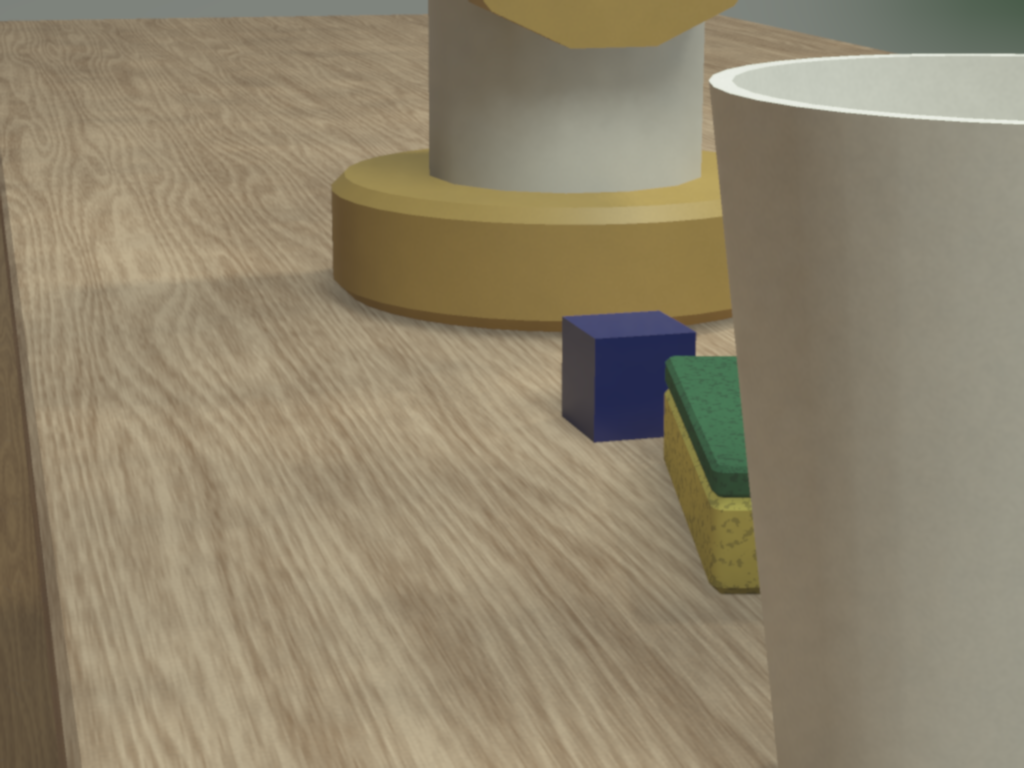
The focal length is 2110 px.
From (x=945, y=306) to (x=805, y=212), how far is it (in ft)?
0.069

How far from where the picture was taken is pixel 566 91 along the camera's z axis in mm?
597

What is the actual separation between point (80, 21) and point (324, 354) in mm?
1175

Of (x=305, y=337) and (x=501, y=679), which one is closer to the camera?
(x=501, y=679)

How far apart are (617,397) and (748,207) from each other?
0.220 meters

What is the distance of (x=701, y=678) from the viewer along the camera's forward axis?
0.348 m

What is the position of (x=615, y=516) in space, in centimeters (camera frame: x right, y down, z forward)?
(2.1, 2.7, 43.3)

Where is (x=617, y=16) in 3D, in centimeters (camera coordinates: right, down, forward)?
(2.9, -10.0, 57.7)

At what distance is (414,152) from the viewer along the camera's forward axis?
68.5 cm

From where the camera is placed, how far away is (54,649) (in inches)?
14.37

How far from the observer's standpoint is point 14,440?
282.7 centimetres

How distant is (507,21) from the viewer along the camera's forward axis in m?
0.597

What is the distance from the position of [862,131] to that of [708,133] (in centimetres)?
78.3

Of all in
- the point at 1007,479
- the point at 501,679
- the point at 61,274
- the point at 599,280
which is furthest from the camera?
the point at 61,274

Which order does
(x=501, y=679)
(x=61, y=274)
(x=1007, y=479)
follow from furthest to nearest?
(x=61, y=274) > (x=501, y=679) > (x=1007, y=479)

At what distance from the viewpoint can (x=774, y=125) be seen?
0.256m

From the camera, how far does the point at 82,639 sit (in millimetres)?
364

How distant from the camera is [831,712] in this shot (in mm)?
277

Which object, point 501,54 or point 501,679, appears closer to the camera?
point 501,679

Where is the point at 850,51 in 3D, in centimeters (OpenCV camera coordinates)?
(23.1, -22.7, 144.3)

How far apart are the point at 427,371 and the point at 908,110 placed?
25.4 cm

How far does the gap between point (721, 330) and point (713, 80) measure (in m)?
0.324

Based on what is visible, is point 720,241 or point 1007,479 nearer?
point 1007,479
